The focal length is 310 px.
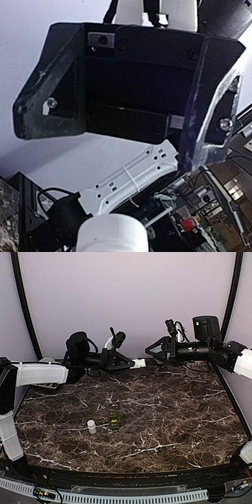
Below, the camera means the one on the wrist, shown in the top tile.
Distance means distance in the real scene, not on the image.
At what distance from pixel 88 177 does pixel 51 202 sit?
122 mm

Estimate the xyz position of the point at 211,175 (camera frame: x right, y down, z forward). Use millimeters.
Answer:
(267, 149, 934)

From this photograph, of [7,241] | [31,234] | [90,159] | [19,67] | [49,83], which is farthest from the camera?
[90,159]

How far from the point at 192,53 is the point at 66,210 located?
43.8 centimetres

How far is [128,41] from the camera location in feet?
0.552

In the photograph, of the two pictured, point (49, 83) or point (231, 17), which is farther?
point (231, 17)

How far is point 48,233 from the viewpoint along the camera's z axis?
0.553 metres

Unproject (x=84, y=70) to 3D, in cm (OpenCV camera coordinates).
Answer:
(-2.4, -3.3, 18.3)

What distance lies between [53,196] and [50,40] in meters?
0.710

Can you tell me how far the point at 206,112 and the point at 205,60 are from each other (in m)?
0.033

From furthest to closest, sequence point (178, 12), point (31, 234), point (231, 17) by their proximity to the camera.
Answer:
point (31, 234), point (231, 17), point (178, 12)

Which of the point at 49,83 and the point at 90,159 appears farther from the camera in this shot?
the point at 90,159

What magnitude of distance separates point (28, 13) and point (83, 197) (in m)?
0.373

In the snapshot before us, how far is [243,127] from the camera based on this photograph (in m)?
0.851

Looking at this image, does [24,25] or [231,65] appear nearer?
[231,65]

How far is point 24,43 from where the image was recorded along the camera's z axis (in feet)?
1.971

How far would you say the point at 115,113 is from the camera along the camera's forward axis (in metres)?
0.184

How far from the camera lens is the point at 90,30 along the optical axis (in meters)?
0.180

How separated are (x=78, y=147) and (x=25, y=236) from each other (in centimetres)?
27.3

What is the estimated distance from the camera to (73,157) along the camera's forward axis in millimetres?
781

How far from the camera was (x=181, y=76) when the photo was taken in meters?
0.170

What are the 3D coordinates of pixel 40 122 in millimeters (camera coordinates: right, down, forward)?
(-37, -2, 130)

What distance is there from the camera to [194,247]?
146.09 inches
